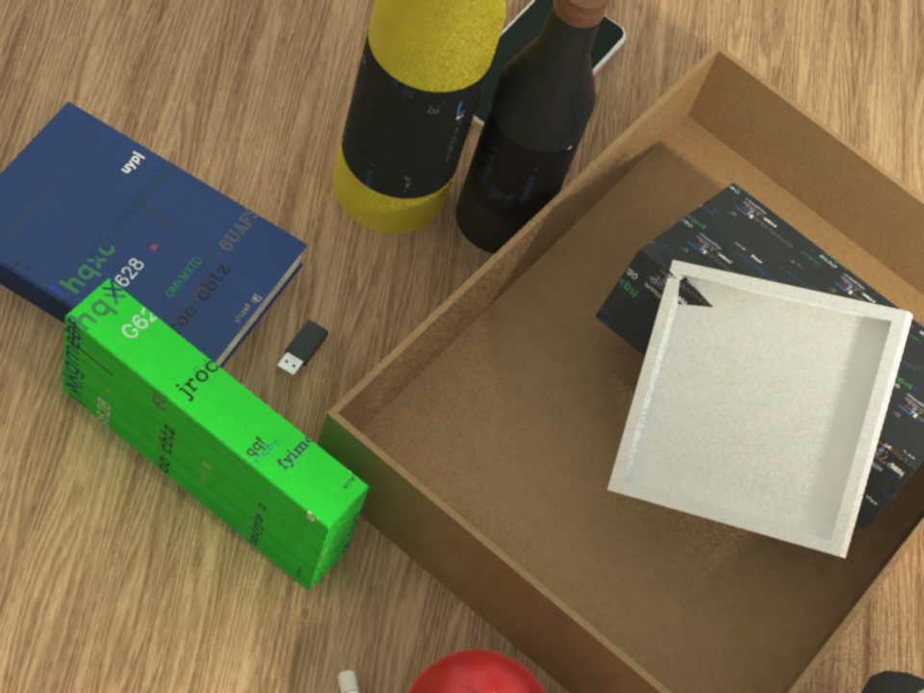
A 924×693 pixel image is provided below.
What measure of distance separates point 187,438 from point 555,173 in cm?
28.7

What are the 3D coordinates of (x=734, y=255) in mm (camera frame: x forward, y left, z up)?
(1206, -168, 56)

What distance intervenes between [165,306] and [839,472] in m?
0.412

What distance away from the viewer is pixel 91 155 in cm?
122.9

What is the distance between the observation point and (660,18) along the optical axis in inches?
55.66

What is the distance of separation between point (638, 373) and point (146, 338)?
32.8cm

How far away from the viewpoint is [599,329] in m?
1.262

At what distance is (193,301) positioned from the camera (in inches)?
46.81

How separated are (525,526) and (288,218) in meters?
0.257

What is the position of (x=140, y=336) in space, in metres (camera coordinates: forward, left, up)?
(1.098, 0.181, 0.006)

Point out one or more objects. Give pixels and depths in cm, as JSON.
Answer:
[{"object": "box", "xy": [210, 434], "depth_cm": 107.8}, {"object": "USB stick", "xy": [302, 348], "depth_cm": 120.6}]

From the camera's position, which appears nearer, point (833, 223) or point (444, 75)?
point (444, 75)

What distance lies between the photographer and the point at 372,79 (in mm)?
1163

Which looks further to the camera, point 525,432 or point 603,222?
point 603,222

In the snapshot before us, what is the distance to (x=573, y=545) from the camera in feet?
3.866

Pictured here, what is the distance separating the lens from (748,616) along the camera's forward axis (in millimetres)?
1177

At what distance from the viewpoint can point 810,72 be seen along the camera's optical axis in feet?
4.645

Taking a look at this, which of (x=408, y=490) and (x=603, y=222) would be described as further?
(x=603, y=222)
